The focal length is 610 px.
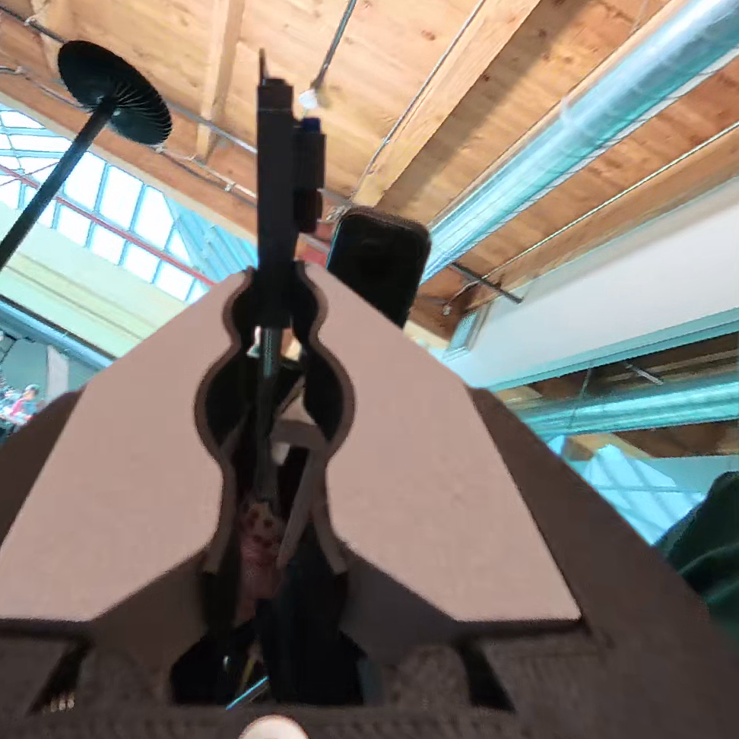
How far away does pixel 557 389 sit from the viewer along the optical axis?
478.3 cm

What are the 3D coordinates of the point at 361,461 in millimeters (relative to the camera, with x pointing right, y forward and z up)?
(-2, 83, -12)

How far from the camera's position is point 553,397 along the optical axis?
4.829 metres

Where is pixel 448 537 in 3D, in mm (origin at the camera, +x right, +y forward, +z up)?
(8, 75, -19)

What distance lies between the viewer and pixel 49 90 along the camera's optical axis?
4.287m

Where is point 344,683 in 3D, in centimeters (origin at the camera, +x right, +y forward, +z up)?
(-0.8, 15.3, -7.5)

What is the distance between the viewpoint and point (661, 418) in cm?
383.5

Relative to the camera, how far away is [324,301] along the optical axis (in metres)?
0.115

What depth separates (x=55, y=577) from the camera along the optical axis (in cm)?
6.4

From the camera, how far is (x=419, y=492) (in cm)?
8.0

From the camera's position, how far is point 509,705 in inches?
2.40

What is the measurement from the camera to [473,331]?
185.17 inches
